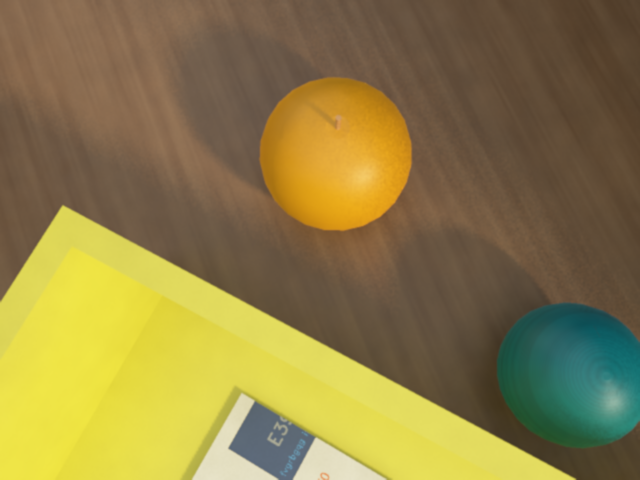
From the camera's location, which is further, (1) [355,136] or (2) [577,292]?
(2) [577,292]

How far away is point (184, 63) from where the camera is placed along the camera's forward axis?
32.9 centimetres

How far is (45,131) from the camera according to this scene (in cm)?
32.0

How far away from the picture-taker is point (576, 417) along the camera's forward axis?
0.757ft

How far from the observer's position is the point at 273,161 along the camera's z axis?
0.841ft

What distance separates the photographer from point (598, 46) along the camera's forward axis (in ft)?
1.09

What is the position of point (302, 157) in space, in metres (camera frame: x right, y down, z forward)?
(-0.008, -0.037, 0.247)

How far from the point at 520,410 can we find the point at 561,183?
0.448 ft

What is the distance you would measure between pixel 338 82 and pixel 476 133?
0.10 metres

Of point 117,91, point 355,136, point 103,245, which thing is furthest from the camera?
point 117,91

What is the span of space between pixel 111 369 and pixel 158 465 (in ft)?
0.18

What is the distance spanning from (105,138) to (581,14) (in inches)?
11.72

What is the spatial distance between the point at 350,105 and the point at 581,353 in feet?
0.48

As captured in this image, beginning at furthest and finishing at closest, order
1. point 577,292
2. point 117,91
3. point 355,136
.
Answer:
point 117,91 → point 577,292 → point 355,136

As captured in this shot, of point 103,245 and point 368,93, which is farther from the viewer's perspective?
point 368,93

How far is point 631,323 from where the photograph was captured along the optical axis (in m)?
0.30

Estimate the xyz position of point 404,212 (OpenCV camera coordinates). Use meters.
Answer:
(0.048, -0.016, 0.310)

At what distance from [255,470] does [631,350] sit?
18.5 cm

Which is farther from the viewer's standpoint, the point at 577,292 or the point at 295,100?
the point at 577,292

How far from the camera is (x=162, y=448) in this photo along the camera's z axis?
28.2 centimetres

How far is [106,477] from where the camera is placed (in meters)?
0.28

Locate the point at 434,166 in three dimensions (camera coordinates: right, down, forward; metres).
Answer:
(0.066, -0.043, 0.316)

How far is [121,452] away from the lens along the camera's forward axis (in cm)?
28.1
